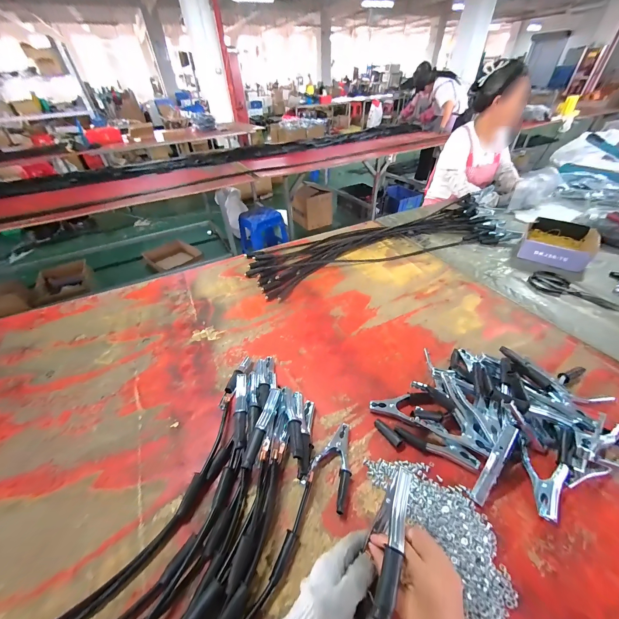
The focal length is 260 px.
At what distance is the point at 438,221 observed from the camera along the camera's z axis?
1.24m

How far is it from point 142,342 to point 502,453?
0.89 m

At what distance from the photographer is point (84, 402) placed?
2.090ft

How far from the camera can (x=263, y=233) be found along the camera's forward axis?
2.52 m

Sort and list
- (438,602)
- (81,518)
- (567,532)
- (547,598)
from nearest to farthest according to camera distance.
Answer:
1. (438,602)
2. (547,598)
3. (567,532)
4. (81,518)

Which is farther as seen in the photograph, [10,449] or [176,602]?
[10,449]

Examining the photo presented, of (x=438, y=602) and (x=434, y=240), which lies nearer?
(x=438, y=602)

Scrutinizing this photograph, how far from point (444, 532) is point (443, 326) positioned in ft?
1.64

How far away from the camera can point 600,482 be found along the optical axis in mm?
468

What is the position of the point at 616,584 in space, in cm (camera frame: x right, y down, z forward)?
(42.8, 38.4, 37.0)

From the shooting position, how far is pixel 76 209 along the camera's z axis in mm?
2073

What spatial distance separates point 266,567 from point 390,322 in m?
0.60

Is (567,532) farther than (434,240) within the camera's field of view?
No

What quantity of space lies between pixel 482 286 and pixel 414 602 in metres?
0.89

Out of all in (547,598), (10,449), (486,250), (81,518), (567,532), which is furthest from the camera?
(486,250)

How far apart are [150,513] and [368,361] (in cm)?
52.6

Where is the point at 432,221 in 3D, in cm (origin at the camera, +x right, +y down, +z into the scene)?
(58.5, -42.0, 124.7)

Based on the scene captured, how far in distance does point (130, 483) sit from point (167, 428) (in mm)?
107

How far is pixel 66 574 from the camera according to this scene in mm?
409

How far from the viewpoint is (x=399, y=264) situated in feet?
3.37

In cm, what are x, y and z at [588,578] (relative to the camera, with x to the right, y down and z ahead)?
(39.6, 38.0, 37.6)

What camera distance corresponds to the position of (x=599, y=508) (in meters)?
0.43

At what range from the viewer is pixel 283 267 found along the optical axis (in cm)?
101.7
